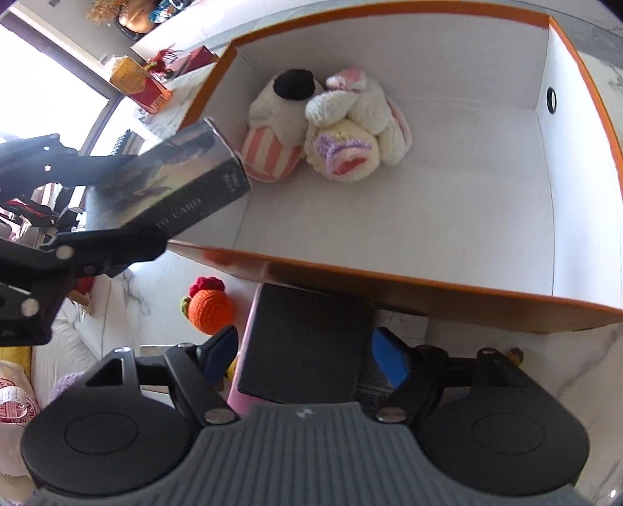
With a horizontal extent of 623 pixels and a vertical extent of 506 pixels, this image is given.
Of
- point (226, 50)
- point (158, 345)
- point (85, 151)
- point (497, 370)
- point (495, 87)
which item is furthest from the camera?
point (85, 151)

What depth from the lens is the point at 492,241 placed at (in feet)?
0.599

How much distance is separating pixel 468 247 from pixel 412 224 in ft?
0.153

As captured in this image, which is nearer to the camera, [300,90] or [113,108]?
[300,90]

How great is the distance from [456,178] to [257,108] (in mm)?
173

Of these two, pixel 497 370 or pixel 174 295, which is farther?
pixel 174 295

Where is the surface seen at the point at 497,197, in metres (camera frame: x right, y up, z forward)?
(0.146, 0.051, 0.188)

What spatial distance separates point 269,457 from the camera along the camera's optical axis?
0.135 ft

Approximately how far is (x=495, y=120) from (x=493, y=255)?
0.129 metres

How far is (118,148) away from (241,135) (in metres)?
0.390

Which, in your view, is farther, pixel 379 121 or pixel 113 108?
pixel 113 108

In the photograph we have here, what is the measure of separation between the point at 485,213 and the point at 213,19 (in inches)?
78.31

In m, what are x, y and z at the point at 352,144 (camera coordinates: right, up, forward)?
(0.029, 0.079, 0.184)

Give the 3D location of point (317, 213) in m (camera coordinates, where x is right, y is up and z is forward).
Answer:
(0.008, 0.042, 0.247)

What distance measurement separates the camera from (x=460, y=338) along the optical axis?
17.9cm

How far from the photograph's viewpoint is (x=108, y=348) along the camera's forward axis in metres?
0.336

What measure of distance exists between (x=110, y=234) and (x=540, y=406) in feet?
0.491

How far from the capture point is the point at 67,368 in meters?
0.404

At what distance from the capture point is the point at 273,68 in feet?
0.790

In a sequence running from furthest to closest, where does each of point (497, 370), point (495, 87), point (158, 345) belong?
1. point (158, 345)
2. point (495, 87)
3. point (497, 370)

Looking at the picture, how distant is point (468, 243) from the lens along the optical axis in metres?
0.191

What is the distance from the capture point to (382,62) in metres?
0.206

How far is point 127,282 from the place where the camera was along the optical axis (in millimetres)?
347
